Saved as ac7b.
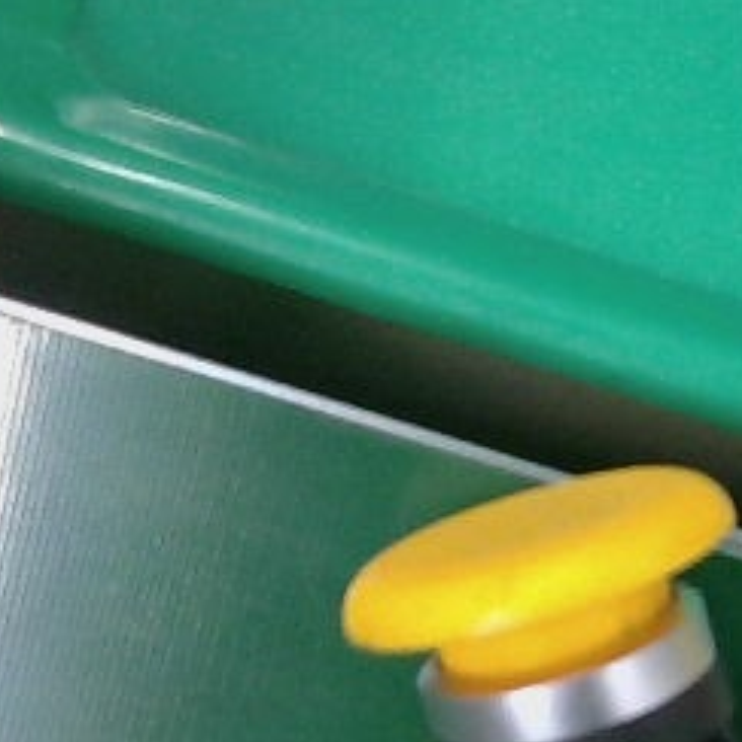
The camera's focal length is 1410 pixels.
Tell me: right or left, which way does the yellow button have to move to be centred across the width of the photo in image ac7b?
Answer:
Left.
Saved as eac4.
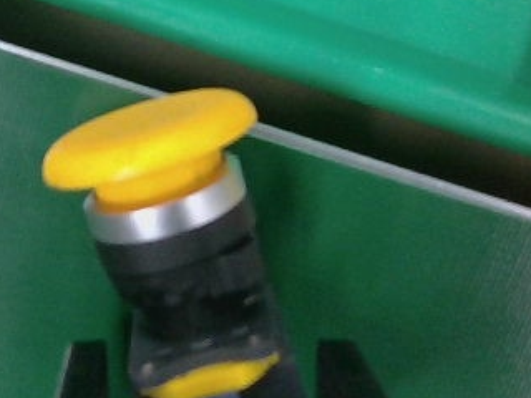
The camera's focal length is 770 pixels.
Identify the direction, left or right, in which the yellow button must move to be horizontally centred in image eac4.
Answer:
Right.
